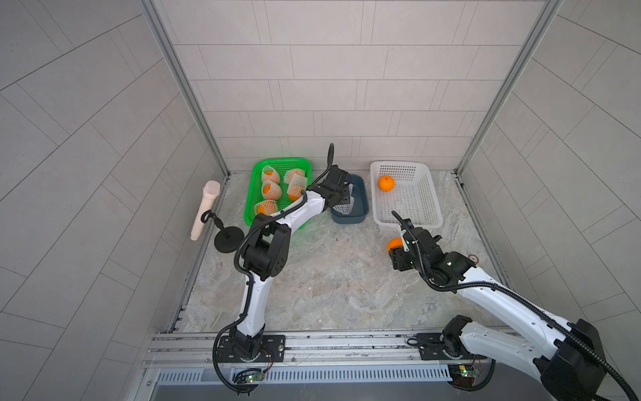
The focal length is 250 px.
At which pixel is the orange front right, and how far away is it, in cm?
(386, 183), 112.2 cm
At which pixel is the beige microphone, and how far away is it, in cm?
(211, 188), 76.3 cm
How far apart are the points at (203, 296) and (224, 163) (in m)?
0.62
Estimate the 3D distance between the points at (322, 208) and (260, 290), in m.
0.27
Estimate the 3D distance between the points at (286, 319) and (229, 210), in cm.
52.9
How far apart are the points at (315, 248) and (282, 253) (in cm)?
41.2
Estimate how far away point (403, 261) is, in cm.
72.6
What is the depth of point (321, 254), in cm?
94.5
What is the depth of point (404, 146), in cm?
116.6
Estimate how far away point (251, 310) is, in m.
0.61
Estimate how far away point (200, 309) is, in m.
0.81
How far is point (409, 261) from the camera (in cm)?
69.9
